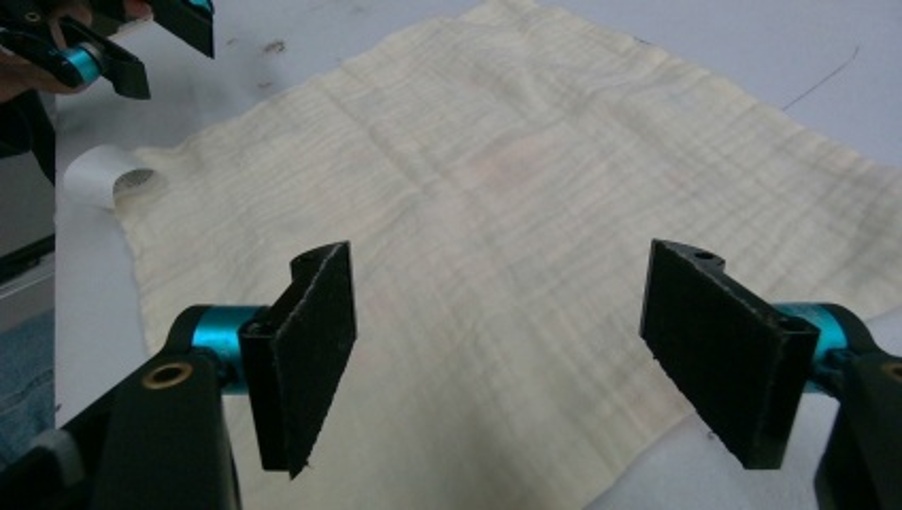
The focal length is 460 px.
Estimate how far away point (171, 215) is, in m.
0.246
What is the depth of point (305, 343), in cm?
7.8
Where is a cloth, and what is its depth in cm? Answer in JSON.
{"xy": [500, 200], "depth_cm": 20.6}
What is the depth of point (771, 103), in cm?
21.2
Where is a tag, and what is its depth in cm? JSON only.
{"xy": [101, 177], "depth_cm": 23.3}
